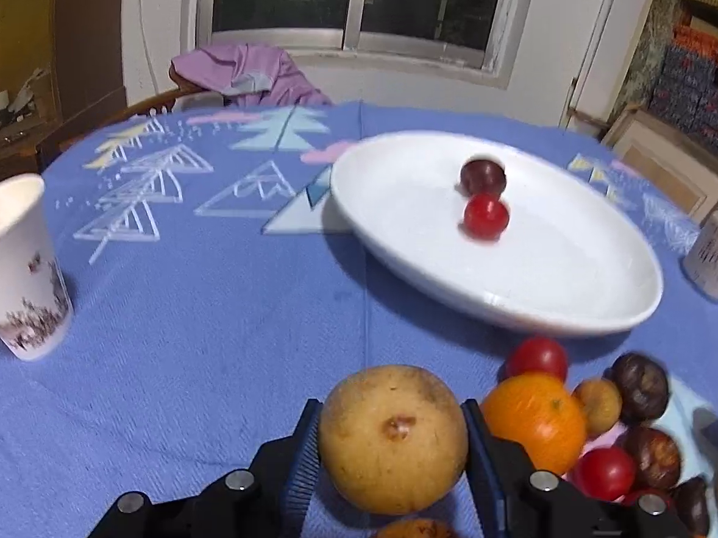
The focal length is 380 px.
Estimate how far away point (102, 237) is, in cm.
21.5
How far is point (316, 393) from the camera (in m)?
0.163
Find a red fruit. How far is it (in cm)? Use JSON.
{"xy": [485, 217], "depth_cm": 24.5}
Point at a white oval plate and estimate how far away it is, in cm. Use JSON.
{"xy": [579, 294], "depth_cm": 23.6}
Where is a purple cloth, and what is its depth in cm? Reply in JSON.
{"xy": [250, 75], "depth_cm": 76.8}
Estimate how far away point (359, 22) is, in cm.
101.0
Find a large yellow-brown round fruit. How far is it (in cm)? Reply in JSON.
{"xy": [394, 440], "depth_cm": 9.2}
